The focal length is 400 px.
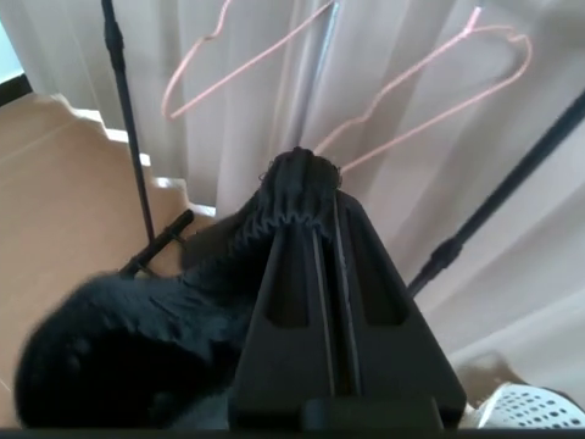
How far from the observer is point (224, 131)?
1.044 meters

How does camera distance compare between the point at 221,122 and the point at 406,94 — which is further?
the point at 221,122

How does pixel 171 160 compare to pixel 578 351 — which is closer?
pixel 578 351

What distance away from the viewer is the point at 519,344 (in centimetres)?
98.5

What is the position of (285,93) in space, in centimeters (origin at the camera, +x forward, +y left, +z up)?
(87.6, 1.5, 27.9)

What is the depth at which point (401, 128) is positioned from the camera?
72.2 cm

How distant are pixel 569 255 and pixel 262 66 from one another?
28.16 inches

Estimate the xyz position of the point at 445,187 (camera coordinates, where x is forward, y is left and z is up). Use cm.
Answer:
(81.8, -31.5, 6.7)

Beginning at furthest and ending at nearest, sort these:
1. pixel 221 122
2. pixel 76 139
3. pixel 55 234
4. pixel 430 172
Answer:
1. pixel 76 139
2. pixel 55 234
3. pixel 221 122
4. pixel 430 172

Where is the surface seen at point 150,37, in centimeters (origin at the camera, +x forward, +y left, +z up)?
(106.1, 38.2, 49.1)

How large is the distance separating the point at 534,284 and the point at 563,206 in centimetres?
18.5

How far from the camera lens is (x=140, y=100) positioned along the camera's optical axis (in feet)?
4.170

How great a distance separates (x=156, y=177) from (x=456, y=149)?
1.198m

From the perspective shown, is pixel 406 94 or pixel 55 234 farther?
pixel 55 234

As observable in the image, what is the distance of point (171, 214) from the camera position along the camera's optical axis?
152.9 centimetres

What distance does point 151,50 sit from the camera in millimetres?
1099

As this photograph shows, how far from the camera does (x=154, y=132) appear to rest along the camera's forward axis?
1.374 meters

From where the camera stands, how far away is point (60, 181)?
1.542 metres

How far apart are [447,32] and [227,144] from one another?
0.653 metres

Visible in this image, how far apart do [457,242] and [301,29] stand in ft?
1.510

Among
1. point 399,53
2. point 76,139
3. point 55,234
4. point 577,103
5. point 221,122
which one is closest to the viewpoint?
point 577,103

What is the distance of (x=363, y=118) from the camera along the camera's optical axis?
815 mm

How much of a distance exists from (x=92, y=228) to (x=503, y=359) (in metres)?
1.401
